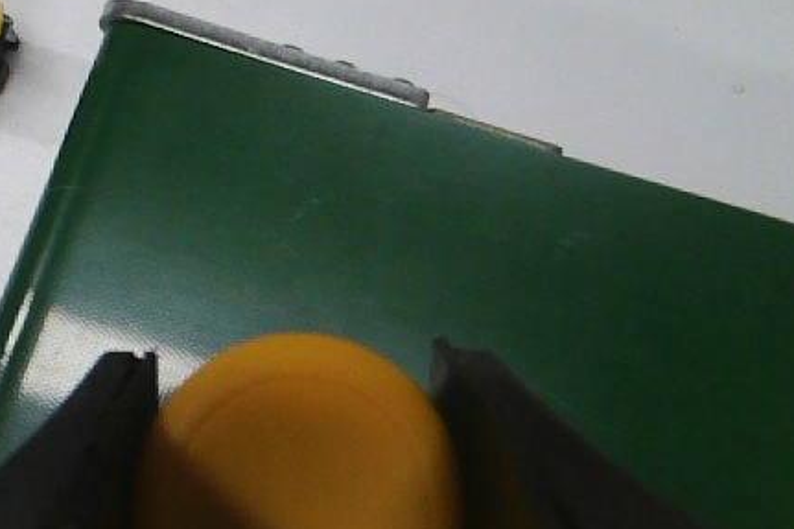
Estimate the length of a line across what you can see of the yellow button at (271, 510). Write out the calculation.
Physical size ≈ 3.7 cm
Edges: (137, 510), (457, 510)
Size in pixels = 457 - 137 = 320 px
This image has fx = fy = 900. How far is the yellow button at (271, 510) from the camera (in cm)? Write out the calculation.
Depth = focal length · physical size / size in pixels = 900 · 3.7 / 320 = 10.4 cm
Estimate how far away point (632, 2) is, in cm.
29.6
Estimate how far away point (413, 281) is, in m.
0.20
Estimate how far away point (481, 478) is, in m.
0.10
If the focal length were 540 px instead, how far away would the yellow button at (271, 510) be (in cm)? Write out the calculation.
Depth = focal length · physical size / size in pixels = 540 · 3.7 / 320 = 6.2 cm
